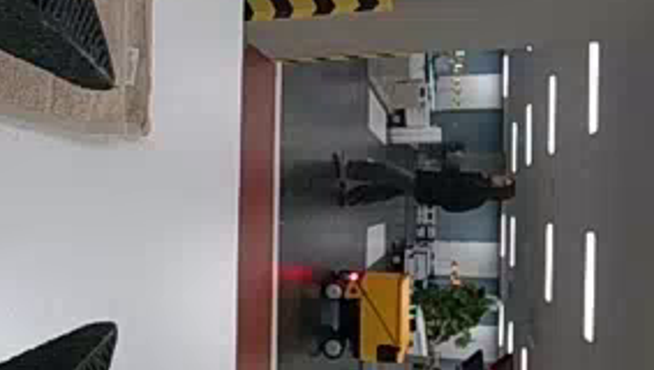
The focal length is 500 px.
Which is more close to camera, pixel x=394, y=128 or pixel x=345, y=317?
pixel x=345, y=317
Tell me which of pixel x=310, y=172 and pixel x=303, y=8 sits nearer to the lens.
pixel x=303, y=8
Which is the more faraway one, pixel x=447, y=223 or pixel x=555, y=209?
pixel x=447, y=223
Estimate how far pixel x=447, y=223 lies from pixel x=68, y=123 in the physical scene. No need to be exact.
48 ft
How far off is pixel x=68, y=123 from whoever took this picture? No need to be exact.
1 ft
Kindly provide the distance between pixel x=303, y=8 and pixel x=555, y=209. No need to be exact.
22 ft
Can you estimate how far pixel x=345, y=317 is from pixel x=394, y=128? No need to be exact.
18 ft
